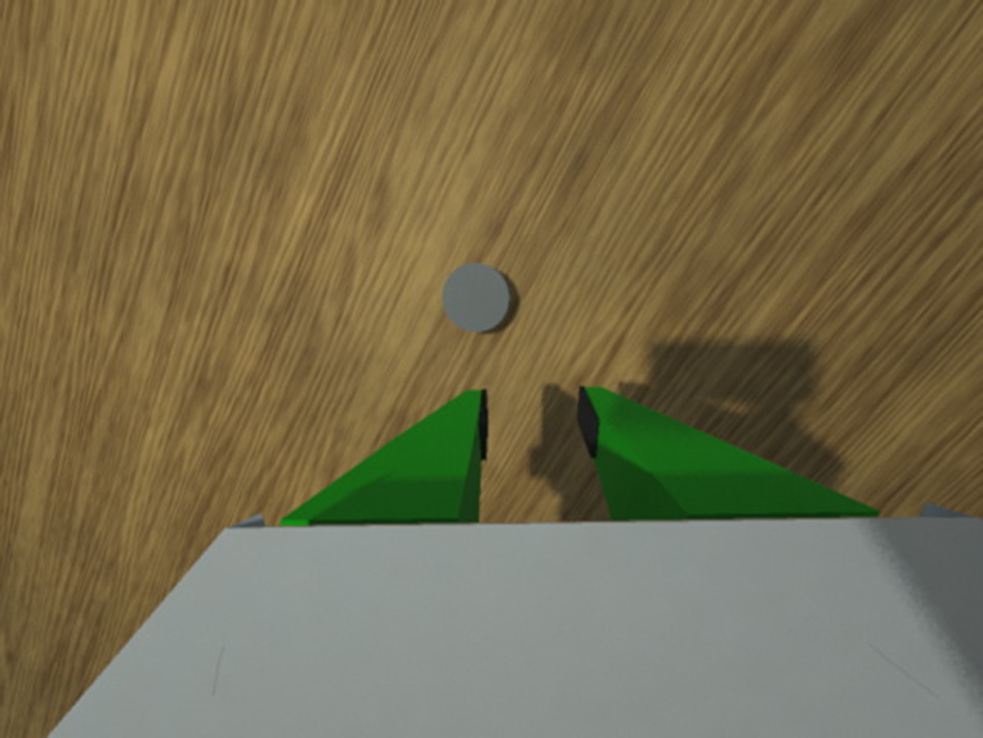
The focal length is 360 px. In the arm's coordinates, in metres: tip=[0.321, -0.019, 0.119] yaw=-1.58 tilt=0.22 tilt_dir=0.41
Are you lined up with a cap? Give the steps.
Cap: at (476, 297)
Where the gripper would land: (533, 360)
Gap right in the picture ≈ -0.028 m
Gap up in the picture ≈ 0.037 m
Picture right, in the arm's axes = (cos(yaw), sin(yaw)) = (cos(-1.58), sin(-1.58)) = (-0.009, -1.000)
Picture up, in the arm's axes = (-sin(yaw), cos(yaw)) = (1.000, -0.009)
Move = gap right · picture right + gap up · picture up = -0.028 · (-0.009, -1.000) + 0.037 · (1.000, -0.009) = (0.037, 0.028) m
New position = tip + move = (0.321, -0.019) + (0.037, 0.028) = (0.358, 0.009) m
Length of the move = √(0.037² + 0.028²) = 0.046 m
Lined up (within 0.02 m)? 0.046 ≥ 0.02, so no
